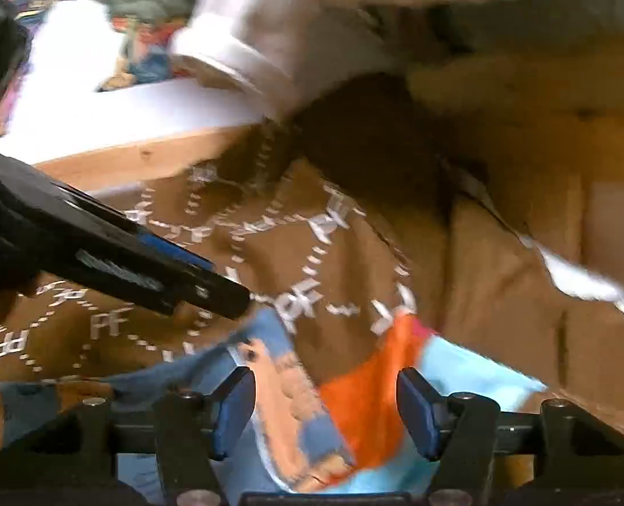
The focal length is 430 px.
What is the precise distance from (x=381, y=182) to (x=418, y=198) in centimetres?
3.7

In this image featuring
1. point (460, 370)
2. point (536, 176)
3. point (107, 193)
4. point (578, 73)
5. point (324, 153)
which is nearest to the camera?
point (460, 370)

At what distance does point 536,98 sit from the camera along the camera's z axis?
333 mm

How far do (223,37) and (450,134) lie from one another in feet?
0.873

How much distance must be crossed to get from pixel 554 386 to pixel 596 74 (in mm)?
263

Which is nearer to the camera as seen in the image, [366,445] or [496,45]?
[366,445]

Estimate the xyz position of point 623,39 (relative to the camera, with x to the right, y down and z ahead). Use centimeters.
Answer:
(22.5, -16.2, 22.4)

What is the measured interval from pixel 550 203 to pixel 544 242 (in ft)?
0.117

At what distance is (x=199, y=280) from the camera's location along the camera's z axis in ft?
0.641

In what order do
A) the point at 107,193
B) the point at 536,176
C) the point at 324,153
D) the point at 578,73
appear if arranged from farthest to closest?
the point at 107,193 > the point at 324,153 > the point at 536,176 > the point at 578,73

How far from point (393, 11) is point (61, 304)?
1.559ft

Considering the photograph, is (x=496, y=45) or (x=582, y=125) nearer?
(x=582, y=125)

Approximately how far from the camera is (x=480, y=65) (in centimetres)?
41.7

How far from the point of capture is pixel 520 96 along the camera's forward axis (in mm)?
356

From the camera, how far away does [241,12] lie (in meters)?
0.287

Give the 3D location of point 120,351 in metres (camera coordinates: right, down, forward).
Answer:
(-0.139, 0.070, 0.283)

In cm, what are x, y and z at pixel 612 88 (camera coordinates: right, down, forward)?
(22.2, -12.7, 24.6)

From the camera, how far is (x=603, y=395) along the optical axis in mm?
118

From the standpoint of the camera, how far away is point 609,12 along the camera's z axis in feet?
0.701

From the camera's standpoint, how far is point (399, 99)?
0.422 m

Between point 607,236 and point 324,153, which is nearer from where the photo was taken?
point 607,236

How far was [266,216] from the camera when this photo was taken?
360 mm

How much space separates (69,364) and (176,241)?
0.165m
